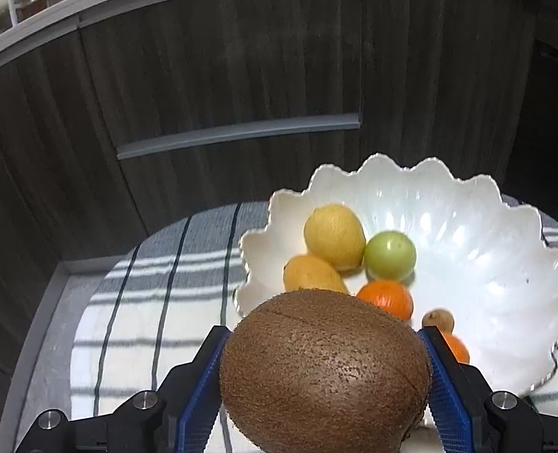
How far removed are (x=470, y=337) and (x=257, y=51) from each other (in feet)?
2.099

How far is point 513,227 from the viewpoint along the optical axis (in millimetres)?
289

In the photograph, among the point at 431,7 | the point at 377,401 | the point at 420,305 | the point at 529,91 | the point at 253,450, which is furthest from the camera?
the point at 529,91

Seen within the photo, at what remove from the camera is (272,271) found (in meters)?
0.302

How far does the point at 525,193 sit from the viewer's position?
2.347 ft

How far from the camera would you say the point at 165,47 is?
63.8 cm

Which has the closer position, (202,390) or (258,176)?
(202,390)

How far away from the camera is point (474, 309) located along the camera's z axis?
0.917ft

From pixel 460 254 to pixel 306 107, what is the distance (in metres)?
0.522

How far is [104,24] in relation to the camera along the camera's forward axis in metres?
0.589

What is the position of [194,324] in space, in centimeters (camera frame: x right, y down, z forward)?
(-8.2, 9.1, 31.8)

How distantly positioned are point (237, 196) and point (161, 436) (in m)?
0.833

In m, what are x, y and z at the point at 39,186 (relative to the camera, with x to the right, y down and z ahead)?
(-0.689, -0.119, 0.833)

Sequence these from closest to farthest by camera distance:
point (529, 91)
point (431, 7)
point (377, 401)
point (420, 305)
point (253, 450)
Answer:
point (377, 401), point (253, 450), point (420, 305), point (431, 7), point (529, 91)

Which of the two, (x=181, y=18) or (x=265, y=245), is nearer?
(x=265, y=245)

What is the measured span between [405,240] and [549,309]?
0.143 m

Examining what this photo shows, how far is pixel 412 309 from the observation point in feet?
0.849

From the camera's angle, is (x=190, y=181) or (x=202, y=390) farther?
(x=190, y=181)

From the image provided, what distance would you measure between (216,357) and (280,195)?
248mm

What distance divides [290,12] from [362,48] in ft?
0.544

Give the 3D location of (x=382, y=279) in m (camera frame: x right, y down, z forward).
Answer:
(0.090, 0.046, 0.296)

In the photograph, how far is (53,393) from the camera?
0.754 meters

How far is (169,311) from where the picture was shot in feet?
1.092
